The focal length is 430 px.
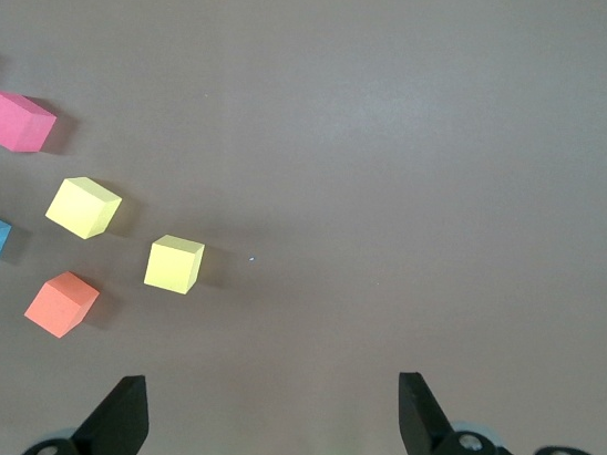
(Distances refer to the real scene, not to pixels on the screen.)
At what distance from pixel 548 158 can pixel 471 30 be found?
21.6cm

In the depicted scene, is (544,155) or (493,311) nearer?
(544,155)

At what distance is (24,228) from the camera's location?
64.6cm

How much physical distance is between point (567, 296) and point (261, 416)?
1.695 ft

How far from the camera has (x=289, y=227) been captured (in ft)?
2.108

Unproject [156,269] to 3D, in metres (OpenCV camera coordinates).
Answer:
(-0.204, 0.059, 0.595)

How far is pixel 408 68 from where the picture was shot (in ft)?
1.977

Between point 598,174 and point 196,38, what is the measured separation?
2.013 feet

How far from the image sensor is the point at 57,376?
68.6cm

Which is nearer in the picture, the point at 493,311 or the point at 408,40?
the point at 408,40

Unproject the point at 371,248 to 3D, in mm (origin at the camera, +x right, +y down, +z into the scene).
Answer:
(102, 32, 647)

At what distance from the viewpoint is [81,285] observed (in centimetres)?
64.5

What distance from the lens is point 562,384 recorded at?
68.1cm

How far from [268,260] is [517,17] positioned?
19.46 inches

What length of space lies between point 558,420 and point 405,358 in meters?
0.274

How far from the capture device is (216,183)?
633 millimetres

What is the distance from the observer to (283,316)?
0.666 meters

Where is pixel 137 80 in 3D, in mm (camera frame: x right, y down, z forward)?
(-237, -211, 608)

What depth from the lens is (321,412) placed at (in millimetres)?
692

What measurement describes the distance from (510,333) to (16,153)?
2.620ft

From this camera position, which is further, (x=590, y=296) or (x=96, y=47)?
(x=590, y=296)
